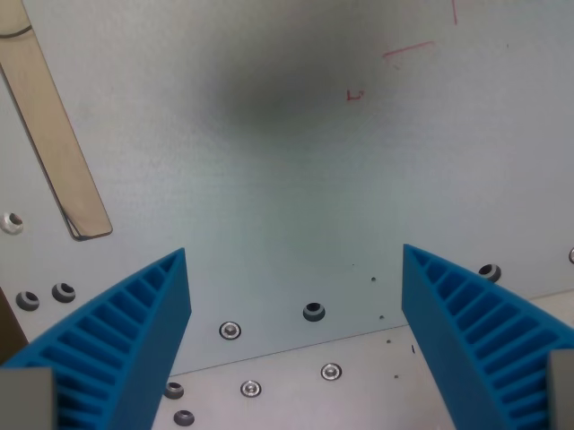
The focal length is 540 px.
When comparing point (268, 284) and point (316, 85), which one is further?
point (268, 284)

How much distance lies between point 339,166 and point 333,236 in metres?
0.047

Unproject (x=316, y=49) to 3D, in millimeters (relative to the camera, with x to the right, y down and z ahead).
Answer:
(15, -97, 299)

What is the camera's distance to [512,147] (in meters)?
0.325

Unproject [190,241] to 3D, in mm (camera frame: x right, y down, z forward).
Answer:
(-62, 9, 345)

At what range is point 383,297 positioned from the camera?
0.365 metres

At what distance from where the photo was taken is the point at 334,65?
0.994ft

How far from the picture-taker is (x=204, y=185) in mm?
330

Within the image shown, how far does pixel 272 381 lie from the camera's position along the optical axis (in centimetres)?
39.0

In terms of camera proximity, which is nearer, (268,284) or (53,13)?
(53,13)

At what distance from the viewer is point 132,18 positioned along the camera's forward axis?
0.290 meters

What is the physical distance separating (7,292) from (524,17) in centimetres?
35.0

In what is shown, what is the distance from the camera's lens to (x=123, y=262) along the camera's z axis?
349 mm

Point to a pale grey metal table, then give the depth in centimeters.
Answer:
[287, 179], 33.0 centimeters

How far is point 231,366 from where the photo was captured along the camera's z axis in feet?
1.263

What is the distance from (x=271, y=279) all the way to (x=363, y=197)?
8.1 cm

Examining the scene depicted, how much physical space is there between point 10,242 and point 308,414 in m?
0.235
